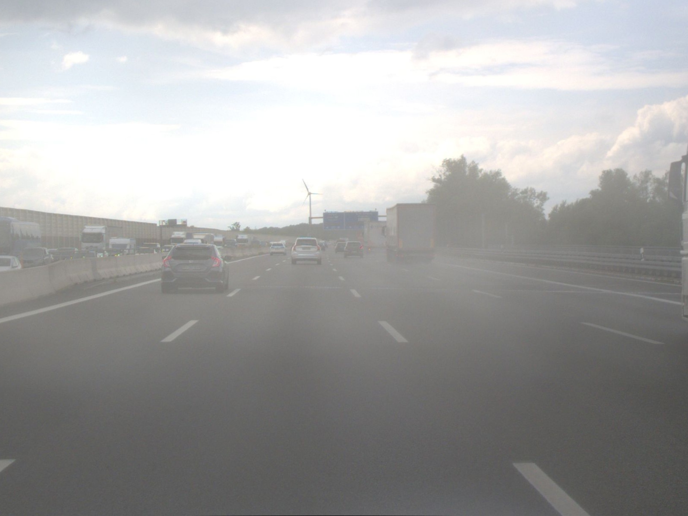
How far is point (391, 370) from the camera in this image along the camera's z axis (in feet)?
58.2

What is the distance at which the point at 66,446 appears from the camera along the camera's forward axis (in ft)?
36.0

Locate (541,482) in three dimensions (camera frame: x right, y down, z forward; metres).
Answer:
(1.27, 1.44, 9.51)

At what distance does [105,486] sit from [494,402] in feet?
18.7

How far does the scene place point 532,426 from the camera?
41.0 feet

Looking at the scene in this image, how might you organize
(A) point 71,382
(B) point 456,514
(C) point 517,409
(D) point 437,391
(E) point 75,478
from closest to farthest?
(B) point 456,514 → (E) point 75,478 → (C) point 517,409 → (D) point 437,391 → (A) point 71,382

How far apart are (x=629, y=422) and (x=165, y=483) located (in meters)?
4.86

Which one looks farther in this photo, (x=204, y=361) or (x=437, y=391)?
(x=204, y=361)

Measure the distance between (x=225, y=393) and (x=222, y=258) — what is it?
25.0 meters

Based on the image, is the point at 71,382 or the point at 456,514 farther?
the point at 71,382

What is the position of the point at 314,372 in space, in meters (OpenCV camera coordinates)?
(-0.34, 1.34, 17.39)

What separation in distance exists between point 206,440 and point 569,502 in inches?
141

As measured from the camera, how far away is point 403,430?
12.1 metres

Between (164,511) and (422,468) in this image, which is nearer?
(164,511)

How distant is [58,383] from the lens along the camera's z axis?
16063mm

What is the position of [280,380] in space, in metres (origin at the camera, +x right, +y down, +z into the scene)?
(-0.71, 1.35, 16.33)

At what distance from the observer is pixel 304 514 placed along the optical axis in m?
8.38

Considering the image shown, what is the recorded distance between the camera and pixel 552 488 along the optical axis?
9339mm

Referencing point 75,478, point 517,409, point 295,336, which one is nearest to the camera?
point 75,478

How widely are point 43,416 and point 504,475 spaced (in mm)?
5095

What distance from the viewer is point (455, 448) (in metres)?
11.2

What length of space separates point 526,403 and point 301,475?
4.86 metres

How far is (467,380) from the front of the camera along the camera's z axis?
53.6ft
